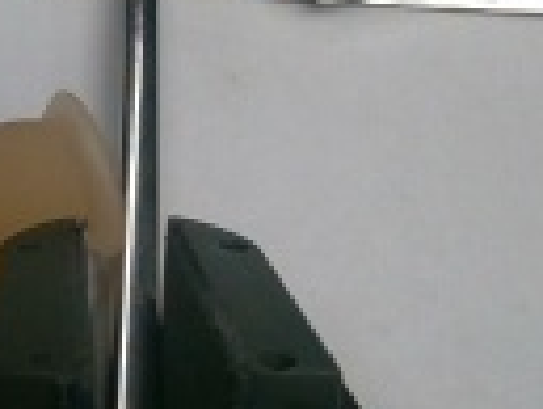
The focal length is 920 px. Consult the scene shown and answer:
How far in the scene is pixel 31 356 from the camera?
72 millimetres

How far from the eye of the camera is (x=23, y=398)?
0.069 m

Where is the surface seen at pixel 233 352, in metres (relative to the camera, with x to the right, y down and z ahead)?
(-0.003, 0.012, 0.077)

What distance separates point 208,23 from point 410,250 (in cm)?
4.7

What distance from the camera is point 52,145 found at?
0.104m

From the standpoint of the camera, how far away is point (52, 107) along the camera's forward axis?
0.416 ft

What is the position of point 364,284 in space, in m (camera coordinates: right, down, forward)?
(0.012, 0.011, 0.131)

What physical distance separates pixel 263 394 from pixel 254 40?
8.5 centimetres

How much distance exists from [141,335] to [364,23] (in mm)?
80

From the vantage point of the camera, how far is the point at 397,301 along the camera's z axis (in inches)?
5.17

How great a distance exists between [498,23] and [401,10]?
0.017m

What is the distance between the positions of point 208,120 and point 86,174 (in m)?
0.043

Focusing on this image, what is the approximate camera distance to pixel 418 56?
6.15 inches

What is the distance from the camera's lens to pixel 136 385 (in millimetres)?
90

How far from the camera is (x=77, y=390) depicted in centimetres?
7.1

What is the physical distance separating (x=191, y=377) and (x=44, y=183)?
34mm

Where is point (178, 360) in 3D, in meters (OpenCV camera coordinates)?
(-0.009, 0.015, 0.089)

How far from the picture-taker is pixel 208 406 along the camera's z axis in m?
0.079
